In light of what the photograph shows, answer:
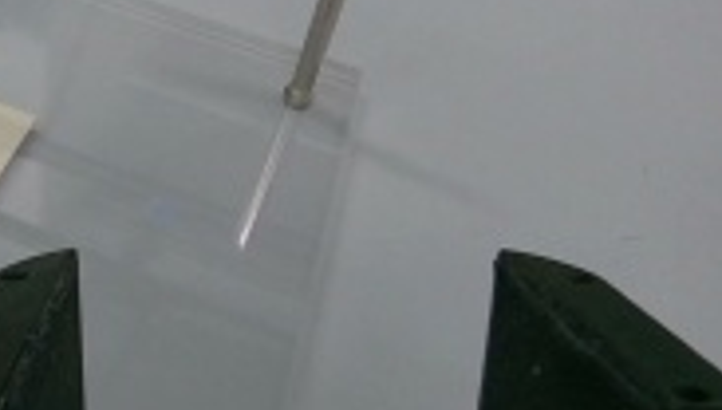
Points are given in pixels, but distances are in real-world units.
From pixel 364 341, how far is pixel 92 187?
69mm

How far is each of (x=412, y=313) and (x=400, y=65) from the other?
85mm

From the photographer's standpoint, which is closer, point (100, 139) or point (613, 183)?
point (100, 139)

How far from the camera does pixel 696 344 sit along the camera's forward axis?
0.710 feet

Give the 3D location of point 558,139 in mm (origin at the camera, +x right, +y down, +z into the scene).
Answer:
(53, -18, 250)

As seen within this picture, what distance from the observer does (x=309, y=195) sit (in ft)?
0.678

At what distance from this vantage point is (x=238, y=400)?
0.540 ft

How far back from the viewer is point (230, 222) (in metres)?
0.193

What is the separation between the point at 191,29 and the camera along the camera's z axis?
0.233 meters

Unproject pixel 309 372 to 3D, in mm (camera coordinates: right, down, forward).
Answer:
(-11, 34, 174)

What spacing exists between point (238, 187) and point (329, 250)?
2.6cm

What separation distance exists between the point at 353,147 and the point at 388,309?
49 mm

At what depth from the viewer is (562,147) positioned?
24.9cm

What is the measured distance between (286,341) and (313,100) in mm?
76

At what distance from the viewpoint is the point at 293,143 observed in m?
0.216

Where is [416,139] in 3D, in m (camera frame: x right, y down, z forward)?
(0.013, -0.017, 0.232)

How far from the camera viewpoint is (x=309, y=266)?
7.57 inches

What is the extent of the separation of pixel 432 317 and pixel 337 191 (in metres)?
0.039

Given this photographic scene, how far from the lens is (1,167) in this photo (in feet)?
0.596
